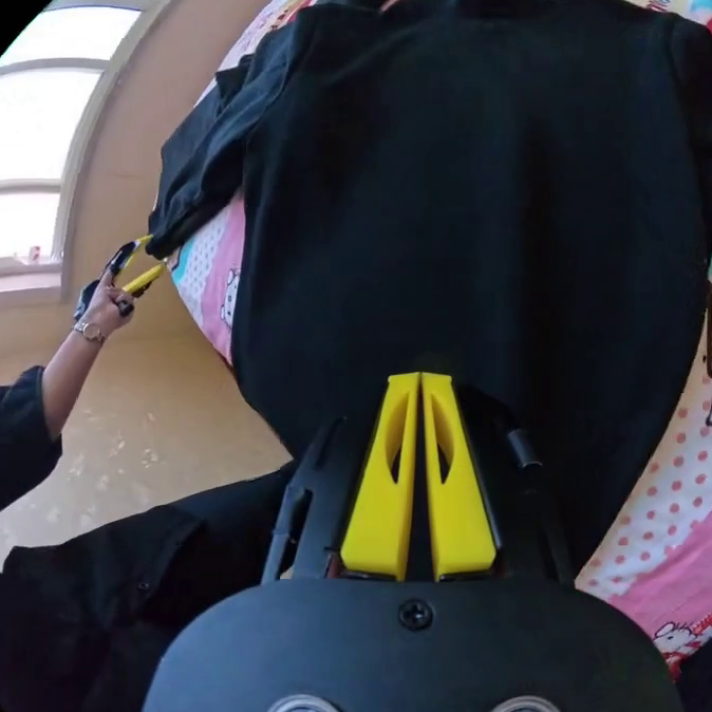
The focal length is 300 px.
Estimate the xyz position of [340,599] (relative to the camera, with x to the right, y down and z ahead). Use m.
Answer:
(-0.005, 0.045, 0.044)

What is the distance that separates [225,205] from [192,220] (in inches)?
4.97

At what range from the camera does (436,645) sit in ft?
0.111

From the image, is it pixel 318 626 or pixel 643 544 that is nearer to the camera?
pixel 318 626

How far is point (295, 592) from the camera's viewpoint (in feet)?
0.152

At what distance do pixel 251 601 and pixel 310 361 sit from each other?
27.3 cm

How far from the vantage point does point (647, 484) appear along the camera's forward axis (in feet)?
0.471

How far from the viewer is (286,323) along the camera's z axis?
0.334 meters

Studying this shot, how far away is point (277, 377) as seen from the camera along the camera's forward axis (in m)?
0.354

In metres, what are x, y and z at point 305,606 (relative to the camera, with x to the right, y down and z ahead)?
(-0.012, 0.046, 0.044)

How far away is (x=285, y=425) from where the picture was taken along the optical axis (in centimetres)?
35.7

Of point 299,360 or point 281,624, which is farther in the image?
point 299,360

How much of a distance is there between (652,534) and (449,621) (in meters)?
0.263

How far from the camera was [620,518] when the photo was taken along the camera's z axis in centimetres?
15.4

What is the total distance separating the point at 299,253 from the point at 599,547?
41.4 cm

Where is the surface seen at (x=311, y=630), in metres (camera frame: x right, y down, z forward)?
(-0.011, 0.049, 0.040)

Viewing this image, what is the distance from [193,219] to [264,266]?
36.6 centimetres

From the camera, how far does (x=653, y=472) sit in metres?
0.141

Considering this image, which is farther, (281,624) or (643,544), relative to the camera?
(643,544)

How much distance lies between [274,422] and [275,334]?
112mm

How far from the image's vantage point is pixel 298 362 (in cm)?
32.6
